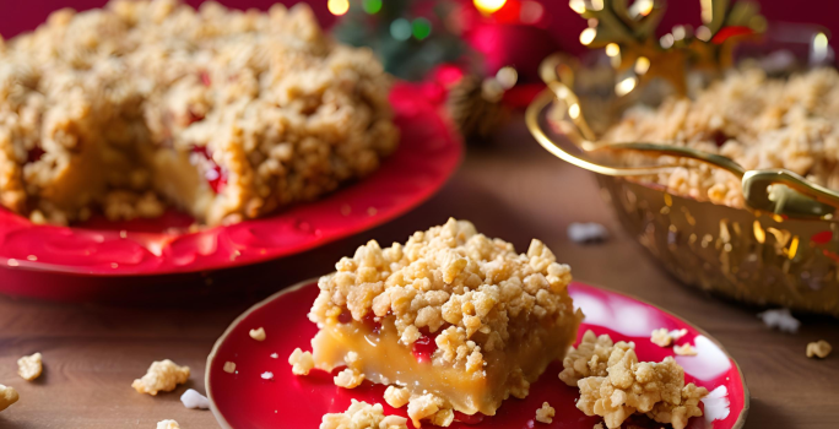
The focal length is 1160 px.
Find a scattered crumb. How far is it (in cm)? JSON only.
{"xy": [161, 378], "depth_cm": 33.1}
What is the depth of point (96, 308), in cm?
37.6
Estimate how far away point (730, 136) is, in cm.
40.2
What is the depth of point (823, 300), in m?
0.354
